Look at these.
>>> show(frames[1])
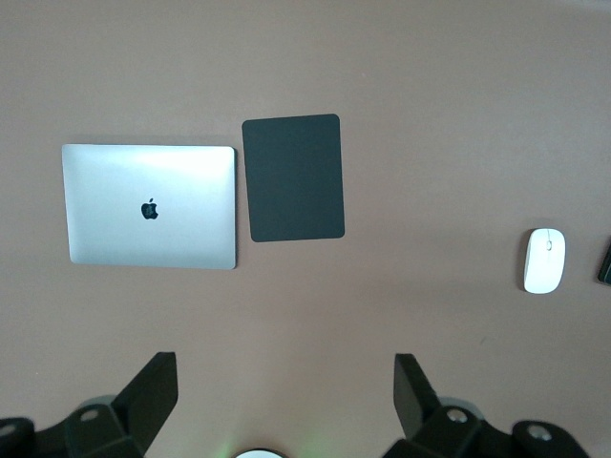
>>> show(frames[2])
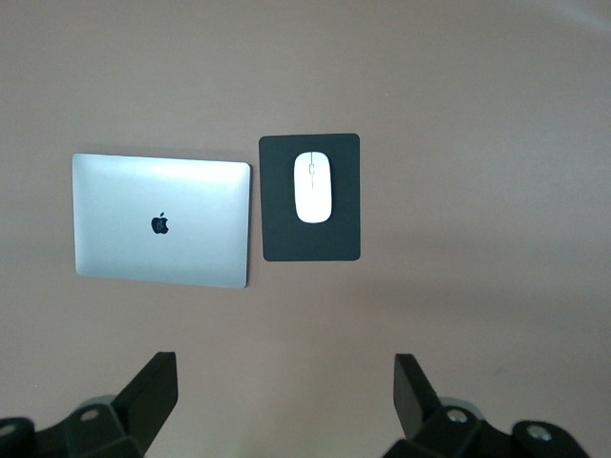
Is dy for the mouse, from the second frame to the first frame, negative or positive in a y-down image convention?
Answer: Positive.
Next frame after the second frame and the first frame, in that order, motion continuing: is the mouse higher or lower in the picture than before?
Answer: Lower.
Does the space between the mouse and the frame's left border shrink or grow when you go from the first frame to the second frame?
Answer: Shrink.
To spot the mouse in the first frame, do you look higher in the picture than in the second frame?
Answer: No.
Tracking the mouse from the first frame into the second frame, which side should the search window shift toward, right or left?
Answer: Left.
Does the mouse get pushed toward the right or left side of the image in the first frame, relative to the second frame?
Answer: Right.
